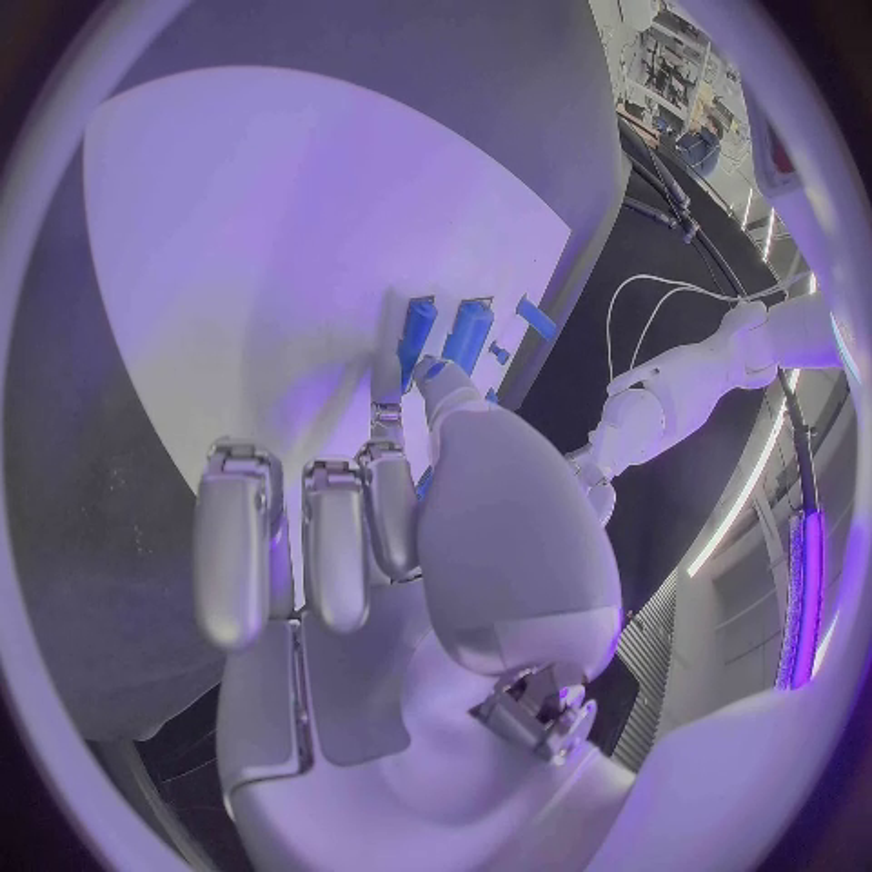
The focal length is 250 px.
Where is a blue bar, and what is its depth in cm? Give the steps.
Location: (464, 344)
Opposite edges: (452, 329), (484, 341)
Size in the image = √((484 - 452)² + (341 - 329)²) = 34 px
Real size ≈ 2.1 cm
Depth = focal length · real size / size in the image = 250 · 2.1 / 34 = 15.4 cm
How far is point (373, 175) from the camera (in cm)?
7.0
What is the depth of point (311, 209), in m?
0.063
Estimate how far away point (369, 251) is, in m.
0.090
